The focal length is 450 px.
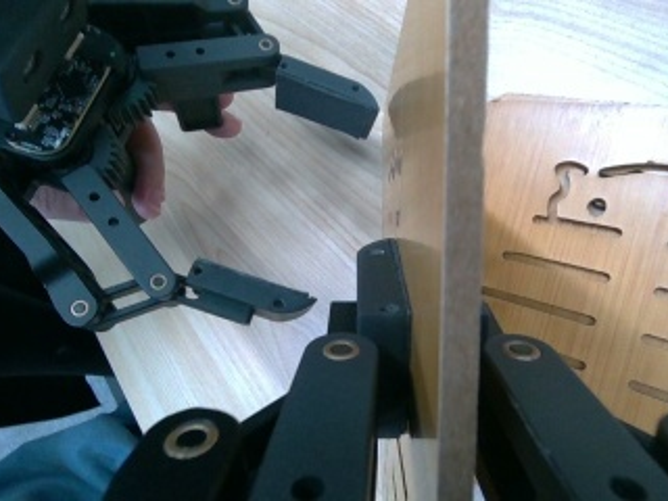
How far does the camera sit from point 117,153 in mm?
155

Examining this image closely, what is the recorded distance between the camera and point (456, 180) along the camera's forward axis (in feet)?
0.183

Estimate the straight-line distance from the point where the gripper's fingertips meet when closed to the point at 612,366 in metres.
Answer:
0.080

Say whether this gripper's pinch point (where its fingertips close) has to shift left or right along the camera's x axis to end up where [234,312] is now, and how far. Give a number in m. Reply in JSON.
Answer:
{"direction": "left", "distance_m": 0.049}

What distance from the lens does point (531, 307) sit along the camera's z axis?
0.503ft

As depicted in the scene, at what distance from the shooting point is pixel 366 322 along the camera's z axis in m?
0.083

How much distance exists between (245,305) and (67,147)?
0.072m

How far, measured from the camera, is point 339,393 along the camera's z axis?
65 millimetres

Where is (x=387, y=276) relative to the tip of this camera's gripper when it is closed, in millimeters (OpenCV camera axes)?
(-5, -3, -15)

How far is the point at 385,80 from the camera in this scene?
214mm

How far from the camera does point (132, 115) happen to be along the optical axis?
162mm

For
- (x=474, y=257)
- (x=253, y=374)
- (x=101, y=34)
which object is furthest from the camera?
(x=253, y=374)

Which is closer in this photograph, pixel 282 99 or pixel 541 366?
pixel 541 366

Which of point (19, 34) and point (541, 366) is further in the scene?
point (19, 34)

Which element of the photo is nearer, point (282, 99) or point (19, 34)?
point (19, 34)

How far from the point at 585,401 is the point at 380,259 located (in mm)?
57

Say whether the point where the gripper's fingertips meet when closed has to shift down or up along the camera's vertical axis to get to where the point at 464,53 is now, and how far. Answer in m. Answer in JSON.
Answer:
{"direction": "up", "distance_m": 0.033}

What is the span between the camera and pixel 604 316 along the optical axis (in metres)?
0.139

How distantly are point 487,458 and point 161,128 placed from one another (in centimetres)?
32.0

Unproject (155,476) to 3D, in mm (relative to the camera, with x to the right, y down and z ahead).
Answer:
(-20, 26, 52)

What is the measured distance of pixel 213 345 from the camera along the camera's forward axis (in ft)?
0.871

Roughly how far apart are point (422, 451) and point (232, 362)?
0.656ft

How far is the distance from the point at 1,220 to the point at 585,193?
182mm

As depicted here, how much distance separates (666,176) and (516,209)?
4.7 cm

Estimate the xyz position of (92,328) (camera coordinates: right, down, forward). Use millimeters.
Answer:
(-74, 24, 145)

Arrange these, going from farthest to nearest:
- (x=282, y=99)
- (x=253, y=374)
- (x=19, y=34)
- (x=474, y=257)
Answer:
(x=253, y=374), (x=282, y=99), (x=19, y=34), (x=474, y=257)

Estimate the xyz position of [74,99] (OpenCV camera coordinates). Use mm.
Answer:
(-81, -48, 148)
